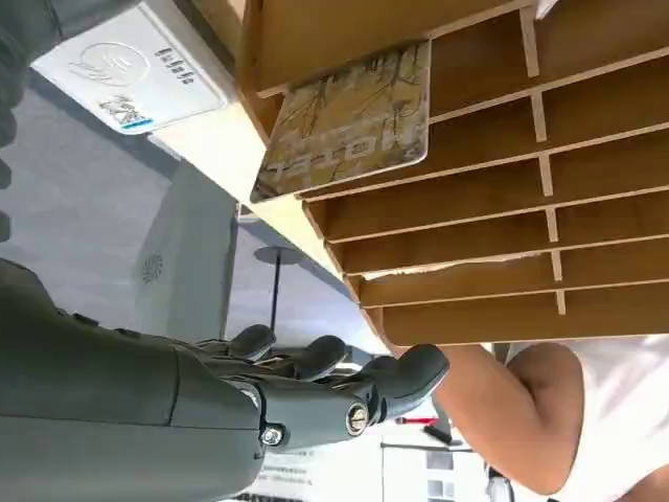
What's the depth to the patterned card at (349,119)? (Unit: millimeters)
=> Approximately 138 mm
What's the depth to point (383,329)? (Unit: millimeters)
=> Approximately 275 mm
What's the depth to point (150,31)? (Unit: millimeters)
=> Approximately 194 mm
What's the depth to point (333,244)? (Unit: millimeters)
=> Approximately 233 mm
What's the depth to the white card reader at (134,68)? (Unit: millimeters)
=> Approximately 213 mm
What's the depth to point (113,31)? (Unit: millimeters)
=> Approximately 194 mm
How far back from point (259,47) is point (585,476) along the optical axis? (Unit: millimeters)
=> Approximately 442 mm
